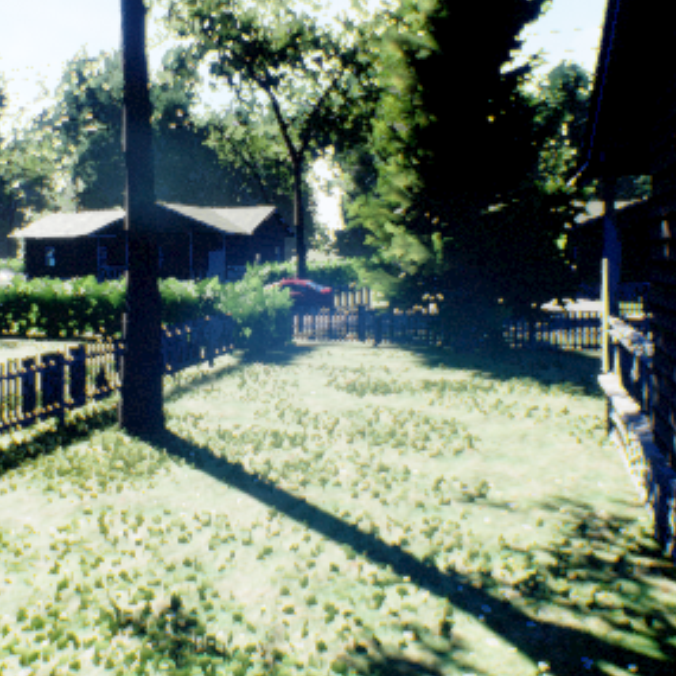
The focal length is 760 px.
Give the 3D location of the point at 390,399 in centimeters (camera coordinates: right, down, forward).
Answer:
(101, 125, 1704)

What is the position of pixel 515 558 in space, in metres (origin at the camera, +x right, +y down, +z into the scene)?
(1.75, 2.22, 8.61)

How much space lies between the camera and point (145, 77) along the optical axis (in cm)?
1299

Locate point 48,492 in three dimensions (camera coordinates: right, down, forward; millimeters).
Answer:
(-3915, 2058, 10052)

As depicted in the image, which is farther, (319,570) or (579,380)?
(579,380)

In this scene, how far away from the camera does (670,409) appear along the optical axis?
8309 millimetres

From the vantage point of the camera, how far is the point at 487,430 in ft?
47.4

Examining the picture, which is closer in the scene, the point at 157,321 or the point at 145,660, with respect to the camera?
the point at 145,660

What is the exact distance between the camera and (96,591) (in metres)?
7.30

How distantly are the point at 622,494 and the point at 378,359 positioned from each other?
1243 centimetres

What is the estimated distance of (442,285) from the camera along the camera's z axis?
23.0 meters

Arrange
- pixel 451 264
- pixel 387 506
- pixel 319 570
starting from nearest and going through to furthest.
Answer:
pixel 319 570
pixel 387 506
pixel 451 264

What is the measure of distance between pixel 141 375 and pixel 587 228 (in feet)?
141

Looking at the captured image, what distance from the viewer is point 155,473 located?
1098 cm

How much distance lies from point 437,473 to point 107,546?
5.13 m

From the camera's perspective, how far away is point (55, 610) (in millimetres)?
6748

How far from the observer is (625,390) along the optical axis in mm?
12205

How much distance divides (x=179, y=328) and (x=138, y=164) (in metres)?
6.73

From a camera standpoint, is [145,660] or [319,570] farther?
[319,570]

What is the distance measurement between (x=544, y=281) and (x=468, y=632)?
1704 centimetres

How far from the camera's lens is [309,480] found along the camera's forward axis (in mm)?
10909

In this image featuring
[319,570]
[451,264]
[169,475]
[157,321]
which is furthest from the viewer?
[451,264]

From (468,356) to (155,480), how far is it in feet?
48.3
